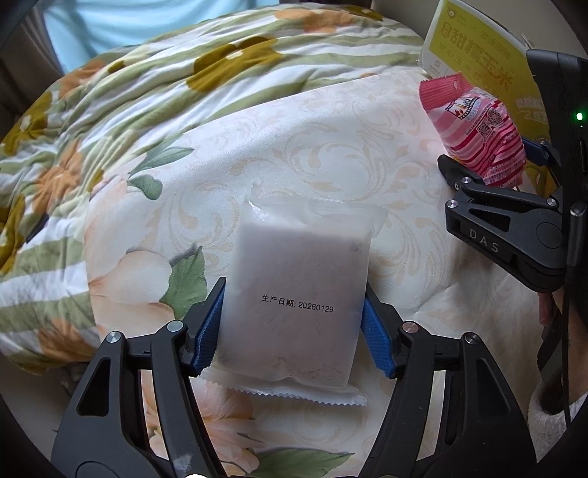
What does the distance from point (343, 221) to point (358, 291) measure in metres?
0.03

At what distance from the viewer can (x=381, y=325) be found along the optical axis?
74 mm

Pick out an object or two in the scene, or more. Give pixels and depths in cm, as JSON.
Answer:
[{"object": "white packet", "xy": [294, 297], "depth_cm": 9.1}]

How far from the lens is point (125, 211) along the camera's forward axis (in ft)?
0.46

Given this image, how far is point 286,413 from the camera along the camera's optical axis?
0.322ft

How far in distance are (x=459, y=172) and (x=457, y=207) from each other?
0.05m

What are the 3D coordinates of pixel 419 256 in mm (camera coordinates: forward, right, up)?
(132, 82, -20)

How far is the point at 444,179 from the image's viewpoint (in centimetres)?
15.4

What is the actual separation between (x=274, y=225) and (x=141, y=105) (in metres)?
0.62

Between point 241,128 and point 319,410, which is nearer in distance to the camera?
point 319,410

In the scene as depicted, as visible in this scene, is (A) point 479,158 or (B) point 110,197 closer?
(A) point 479,158

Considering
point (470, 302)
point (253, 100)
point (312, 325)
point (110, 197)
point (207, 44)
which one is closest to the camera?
point (312, 325)

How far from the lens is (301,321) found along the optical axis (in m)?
0.09

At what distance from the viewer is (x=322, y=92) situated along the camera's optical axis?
198mm

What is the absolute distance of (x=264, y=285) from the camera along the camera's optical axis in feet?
0.30

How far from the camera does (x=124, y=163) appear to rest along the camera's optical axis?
0.39m

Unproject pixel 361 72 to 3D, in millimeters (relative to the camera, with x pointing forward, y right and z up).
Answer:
(490, 181, 408)

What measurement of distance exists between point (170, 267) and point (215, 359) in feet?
0.23
